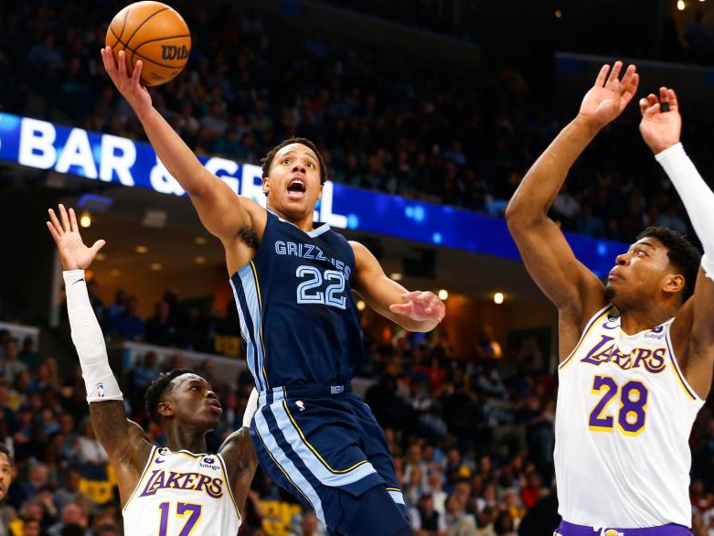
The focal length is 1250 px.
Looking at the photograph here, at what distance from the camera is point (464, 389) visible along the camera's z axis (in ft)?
67.4

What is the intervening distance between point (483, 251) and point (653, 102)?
52.6ft

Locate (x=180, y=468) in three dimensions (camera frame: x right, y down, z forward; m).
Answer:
(-0.81, 0.93, 5.79)

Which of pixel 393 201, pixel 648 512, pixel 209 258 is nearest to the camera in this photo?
pixel 648 512

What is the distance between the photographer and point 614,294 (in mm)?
4863

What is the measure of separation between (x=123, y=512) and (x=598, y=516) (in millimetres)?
2277

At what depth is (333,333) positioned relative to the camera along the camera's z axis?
495 cm

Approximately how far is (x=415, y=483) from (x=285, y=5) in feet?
43.3

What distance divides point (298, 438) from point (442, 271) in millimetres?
19691

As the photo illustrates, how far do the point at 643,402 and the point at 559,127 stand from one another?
72.0 feet

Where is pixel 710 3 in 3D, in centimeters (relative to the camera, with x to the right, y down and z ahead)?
(871, -651, 3088)

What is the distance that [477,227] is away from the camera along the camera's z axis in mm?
20620

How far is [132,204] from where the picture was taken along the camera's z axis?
63.6 feet

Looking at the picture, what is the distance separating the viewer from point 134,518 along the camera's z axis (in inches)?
223

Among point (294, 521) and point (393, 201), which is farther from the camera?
point (393, 201)

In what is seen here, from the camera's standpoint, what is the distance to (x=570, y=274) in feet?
16.0

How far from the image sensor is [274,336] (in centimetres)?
489

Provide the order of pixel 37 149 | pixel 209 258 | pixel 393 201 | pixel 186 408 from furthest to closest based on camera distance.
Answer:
1. pixel 209 258
2. pixel 393 201
3. pixel 37 149
4. pixel 186 408

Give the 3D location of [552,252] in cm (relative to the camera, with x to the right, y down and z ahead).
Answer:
(75, -6, 483)

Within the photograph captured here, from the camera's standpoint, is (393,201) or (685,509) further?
(393,201)

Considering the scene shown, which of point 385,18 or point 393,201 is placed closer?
point 393,201

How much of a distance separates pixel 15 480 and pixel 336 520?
800 cm

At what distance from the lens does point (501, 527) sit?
48.9ft
